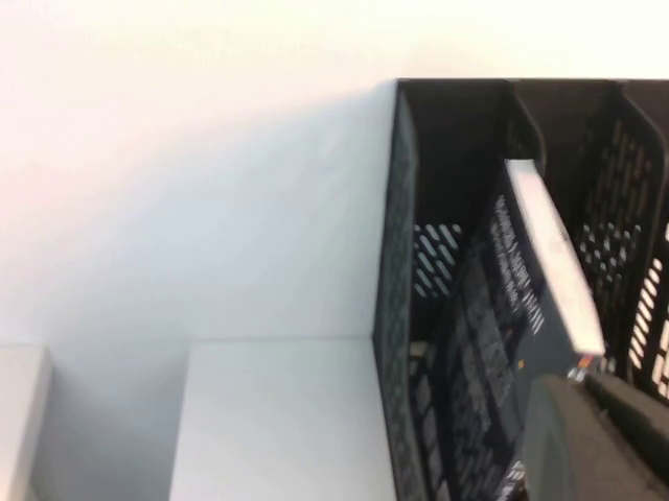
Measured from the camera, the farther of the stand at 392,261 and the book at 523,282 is the stand.
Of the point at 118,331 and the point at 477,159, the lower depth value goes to the point at 477,159.
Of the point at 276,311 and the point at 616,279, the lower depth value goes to the point at 616,279.
